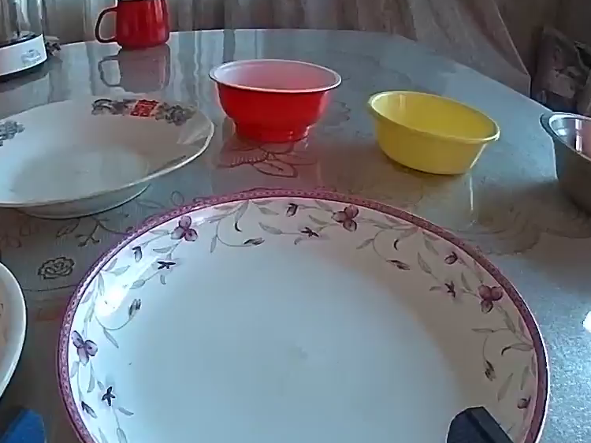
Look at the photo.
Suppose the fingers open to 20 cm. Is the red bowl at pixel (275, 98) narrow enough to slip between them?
yes
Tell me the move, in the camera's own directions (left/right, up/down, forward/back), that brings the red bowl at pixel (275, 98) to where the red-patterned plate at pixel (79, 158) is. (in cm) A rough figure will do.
16 cm left, 4 cm down and 1 cm forward
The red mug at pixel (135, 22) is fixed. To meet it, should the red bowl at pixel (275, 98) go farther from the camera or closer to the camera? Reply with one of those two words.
farther
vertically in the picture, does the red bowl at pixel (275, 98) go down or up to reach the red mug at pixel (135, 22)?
up
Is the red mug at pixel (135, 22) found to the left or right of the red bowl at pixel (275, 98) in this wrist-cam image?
left
